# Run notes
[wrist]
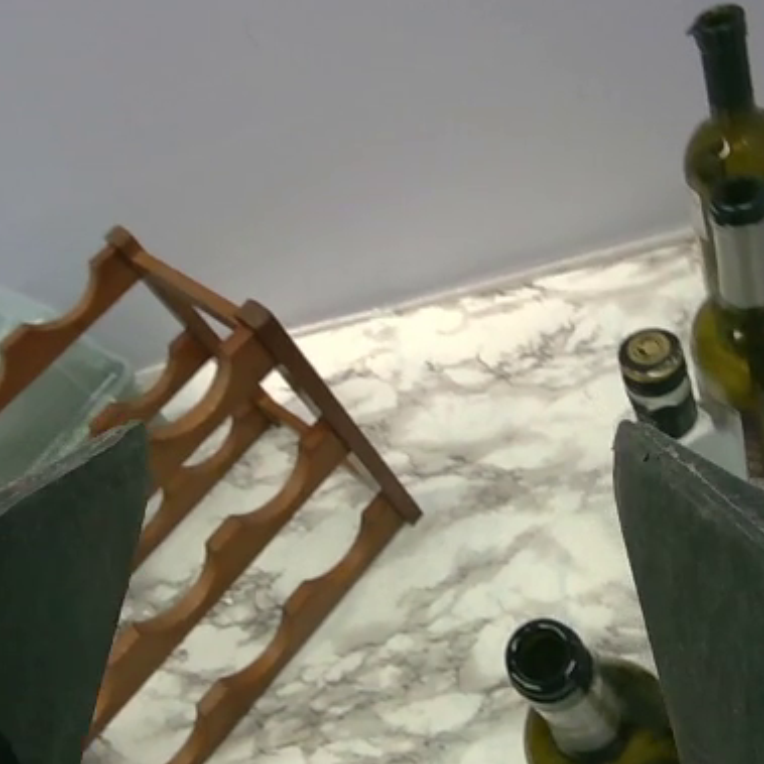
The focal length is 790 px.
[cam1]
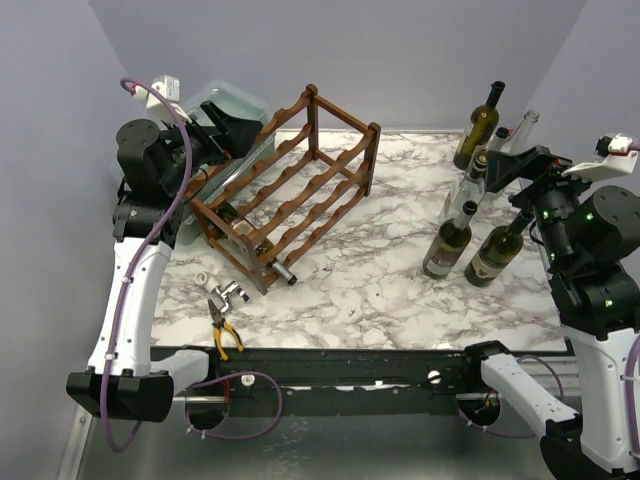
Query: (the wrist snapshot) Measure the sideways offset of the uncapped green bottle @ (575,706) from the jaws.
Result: right by 64 mm
